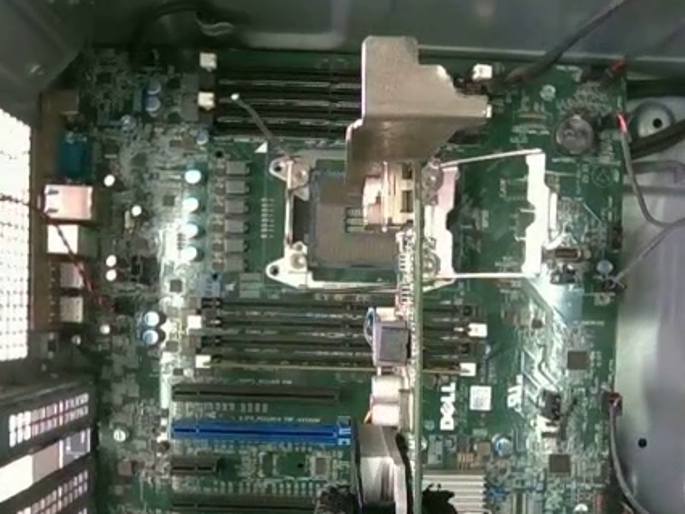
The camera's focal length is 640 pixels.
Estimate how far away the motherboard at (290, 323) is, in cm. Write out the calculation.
Real size ≈ 28.3 cm
Endpoints: (95, 323), (613, 323)
Apparent size = 613 − 95 = 518 px
Distance from the camera = focal length × real size / apparent size = 640 × 28.3 / 518 = 35.0 cm
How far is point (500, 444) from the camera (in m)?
0.347
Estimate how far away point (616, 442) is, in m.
0.362
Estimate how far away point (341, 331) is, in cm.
34.4
